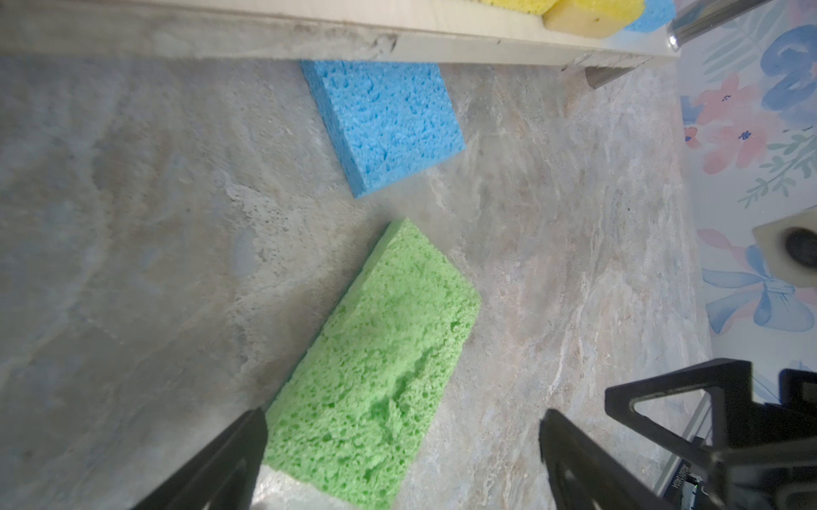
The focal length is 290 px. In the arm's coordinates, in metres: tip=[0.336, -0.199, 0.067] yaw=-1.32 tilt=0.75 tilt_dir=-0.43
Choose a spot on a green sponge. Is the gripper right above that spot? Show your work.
Green sponge: pixel (350, 415)
Going straight down, the gripper lands at: (353, 391)
Gap right in the picture ≈ -0.002 m
Gap up in the picture ≈ -0.010 m
Picture right, in the arm's axes = (cos(yaw), sin(yaw)) = (cos(-1.32), sin(-1.32)) = (0.248, -0.969)
Picture up, in the arm's axes = (-sin(yaw), cos(yaw)) = (0.969, 0.248)
Move = gap right * picture right + gap up * picture up = -0.002 * (0.248, -0.969) + (-0.010) * (0.969, 0.248) = (-0.010, -0.001) m
Target = tip + move = (0.336, -0.199) + (-0.010, -0.001) = (0.326, -0.200) m
Length of the move = sqrt((-0.010)^2 + (-0.001)^2) = 0.010 m
Lined up (within 0.02 m)? 0.010 < 0.02, so yes
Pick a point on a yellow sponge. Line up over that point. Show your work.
Yellow sponge: pixel (591, 18)
Going straight down, the gripper lands at: (353, 391)
Gap right in the picture ≈ 0.100 m
Gap up in the picture ≈ 0.168 m
Picture right, in the arm's axes = (cos(yaw), sin(yaw)) = (cos(-1.32), sin(-1.32)) = (0.248, -0.969)
Picture up, in the arm's axes = (-sin(yaw), cos(yaw)) = (0.969, 0.248)
Move = gap right * picture right + gap up * picture up = 0.100 * (0.248, -0.969) + 0.168 * (0.969, 0.248) = (0.188, -0.055) m
Target = tip + move = (0.336, -0.199) + (0.188, -0.055) = (0.524, -0.254) m
Length of the move = sqrt(0.188^2 + (-0.055)^2) = 0.196 m
Lined up already (within 0.02 m)? 0.196 >= 0.02, so no
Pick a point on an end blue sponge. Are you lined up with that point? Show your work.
End blue sponge: pixel (384, 103)
Going straight down, the gripper lands at: (353, 391)
Gap right in the picture ≈ 0.014 m
Gap up in the picture ≈ 0.132 m
Picture right, in the arm's axes = (cos(yaw), sin(yaw)) = (cos(-1.32), sin(-1.32)) = (0.248, -0.969)
Picture up, in the arm's axes = (-sin(yaw), cos(yaw)) = (0.969, 0.248)
Move = gap right * picture right + gap up * picture up = 0.014 * (0.248, -0.969) + 0.132 * (0.969, 0.248) = (0.131, 0.019) m
Target = tip + move = (0.336, -0.199) + (0.131, 0.019) = (0.467, -0.180) m
Length of the move = sqrt(0.131^2 + 0.019^2) = 0.132 m
Lined up (within 0.02 m)? 0.132 >= 0.02, so no
